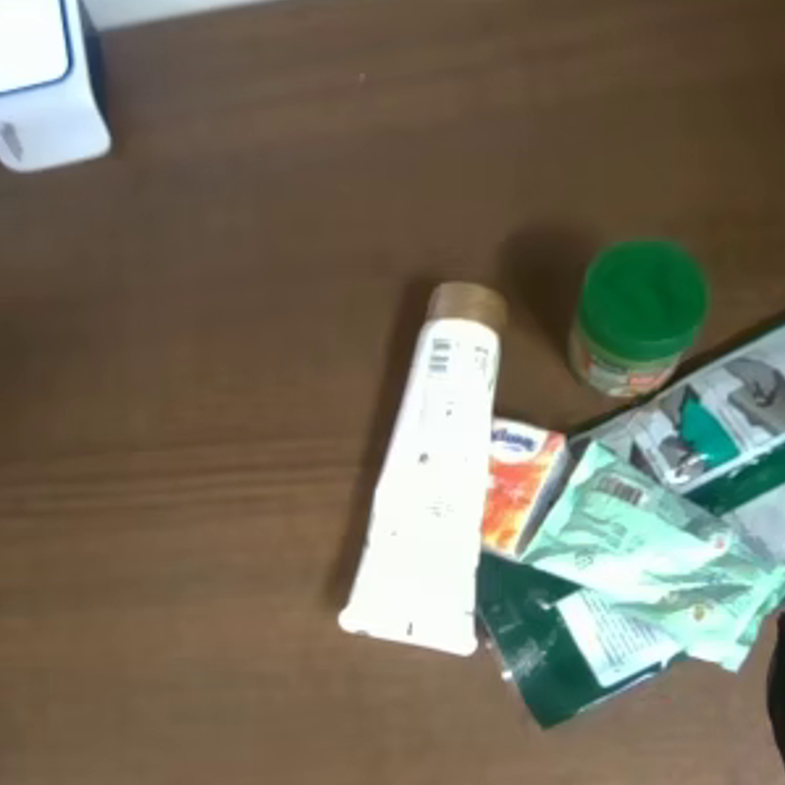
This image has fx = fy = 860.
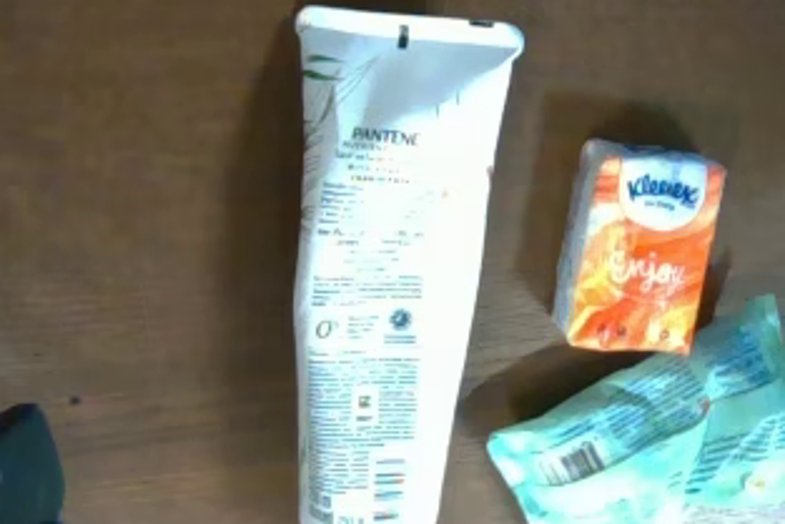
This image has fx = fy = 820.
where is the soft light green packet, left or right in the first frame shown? right
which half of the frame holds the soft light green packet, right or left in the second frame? right
